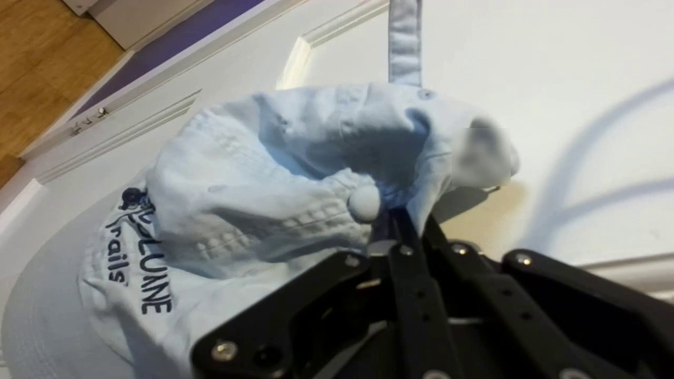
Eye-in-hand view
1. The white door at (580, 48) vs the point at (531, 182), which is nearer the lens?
The point at (531, 182) sits closer.
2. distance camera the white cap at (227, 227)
The camera is 180 millimetres from the white cap at (227, 227).
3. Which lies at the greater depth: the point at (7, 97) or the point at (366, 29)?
The point at (7, 97) is deeper.
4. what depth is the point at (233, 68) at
Somewhere near 564 millimetres.
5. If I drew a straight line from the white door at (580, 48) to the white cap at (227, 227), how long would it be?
They're about 227 millimetres apart.
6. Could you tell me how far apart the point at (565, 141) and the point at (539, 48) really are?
It's about 94 millimetres.
